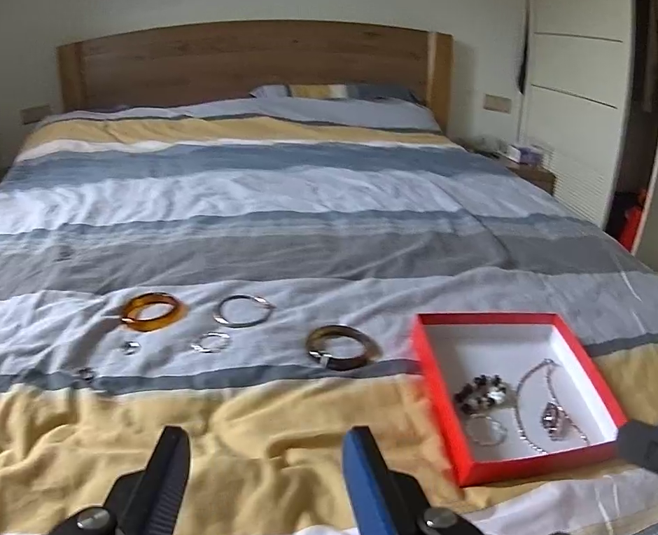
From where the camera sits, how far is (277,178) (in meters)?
1.04

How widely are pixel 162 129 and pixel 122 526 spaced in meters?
1.60

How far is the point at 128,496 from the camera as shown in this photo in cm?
7.4

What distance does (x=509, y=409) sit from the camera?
0.41 metres

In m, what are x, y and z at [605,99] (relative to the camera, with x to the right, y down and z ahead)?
(1.217, -0.761, 1.487)

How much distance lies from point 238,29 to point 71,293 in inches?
64.44

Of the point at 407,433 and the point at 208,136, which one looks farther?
the point at 208,136

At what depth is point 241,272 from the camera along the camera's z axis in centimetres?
60.9

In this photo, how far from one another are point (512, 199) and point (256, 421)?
90.5 centimetres

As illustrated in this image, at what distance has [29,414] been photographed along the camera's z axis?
32.9cm

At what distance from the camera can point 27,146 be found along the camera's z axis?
1297 millimetres

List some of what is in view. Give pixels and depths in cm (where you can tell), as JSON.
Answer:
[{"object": "brown bangle", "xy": [342, 346]}, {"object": "red box", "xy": [437, 391], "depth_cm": 39.4}, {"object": "amber bangle", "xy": [153, 311]}, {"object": "wooden headboard", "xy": [252, 62], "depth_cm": 178.8}, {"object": "silver hoop", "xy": [246, 311]}, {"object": "bed", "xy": [273, 202], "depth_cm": 87.5}]

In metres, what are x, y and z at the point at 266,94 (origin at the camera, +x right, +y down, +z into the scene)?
(-0.256, -0.782, 1.805)

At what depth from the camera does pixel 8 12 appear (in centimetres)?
140.5

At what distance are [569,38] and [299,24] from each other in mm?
1295

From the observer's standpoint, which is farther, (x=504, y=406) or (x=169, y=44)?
(x=169, y=44)

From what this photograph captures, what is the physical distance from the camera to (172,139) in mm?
1410

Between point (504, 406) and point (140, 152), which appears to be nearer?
point (504, 406)
